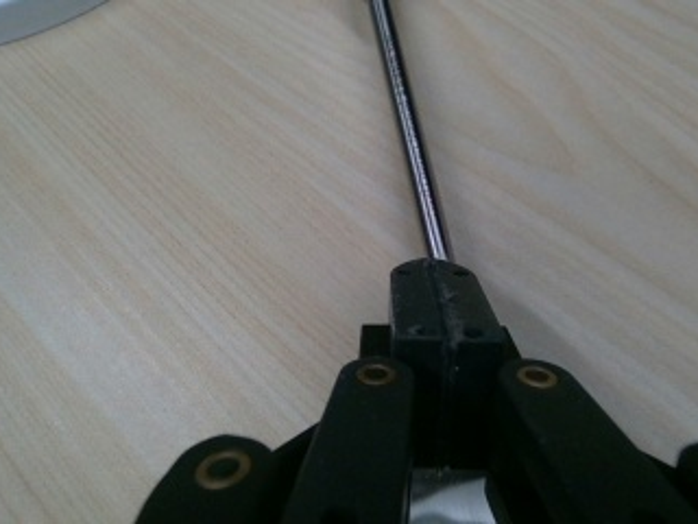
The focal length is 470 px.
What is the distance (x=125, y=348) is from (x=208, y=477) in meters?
0.086

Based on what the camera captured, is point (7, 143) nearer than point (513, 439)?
No

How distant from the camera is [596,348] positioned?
0.113 m

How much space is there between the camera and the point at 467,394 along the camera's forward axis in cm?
6.9

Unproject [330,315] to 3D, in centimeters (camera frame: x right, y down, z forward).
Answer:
(-0.4, 1.4, 12.3)

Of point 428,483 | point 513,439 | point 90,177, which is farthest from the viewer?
point 90,177

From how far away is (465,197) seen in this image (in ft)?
0.420

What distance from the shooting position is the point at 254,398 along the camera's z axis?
12.0cm

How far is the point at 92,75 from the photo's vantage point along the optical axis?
0.506 ft

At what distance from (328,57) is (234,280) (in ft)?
0.242

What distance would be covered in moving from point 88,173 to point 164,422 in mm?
76

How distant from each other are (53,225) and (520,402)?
0.448ft

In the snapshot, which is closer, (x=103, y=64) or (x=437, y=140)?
(x=437, y=140)

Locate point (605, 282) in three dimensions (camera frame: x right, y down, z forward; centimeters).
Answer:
(6.6, 0.5, 11.7)

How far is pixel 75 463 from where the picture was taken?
12.0 cm

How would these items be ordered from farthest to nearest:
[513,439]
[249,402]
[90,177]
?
[90,177], [249,402], [513,439]

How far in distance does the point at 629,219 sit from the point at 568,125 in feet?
0.104

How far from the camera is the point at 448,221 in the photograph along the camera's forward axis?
0.127 metres

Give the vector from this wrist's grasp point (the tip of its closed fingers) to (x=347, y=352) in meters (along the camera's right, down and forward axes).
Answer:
(-0.017, 0.014, 0.009)

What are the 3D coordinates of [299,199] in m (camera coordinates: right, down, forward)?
(-0.013, -0.017, 0.133)

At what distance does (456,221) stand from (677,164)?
63 millimetres

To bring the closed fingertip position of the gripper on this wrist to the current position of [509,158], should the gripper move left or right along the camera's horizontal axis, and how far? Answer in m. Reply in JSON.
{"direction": "right", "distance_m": 0.029}

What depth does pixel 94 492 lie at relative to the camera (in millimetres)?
118

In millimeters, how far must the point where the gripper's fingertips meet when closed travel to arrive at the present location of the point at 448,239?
20

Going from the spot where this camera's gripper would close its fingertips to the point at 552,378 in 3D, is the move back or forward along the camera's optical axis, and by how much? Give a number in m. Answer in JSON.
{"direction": "back", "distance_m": 0.047}

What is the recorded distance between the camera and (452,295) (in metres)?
0.080
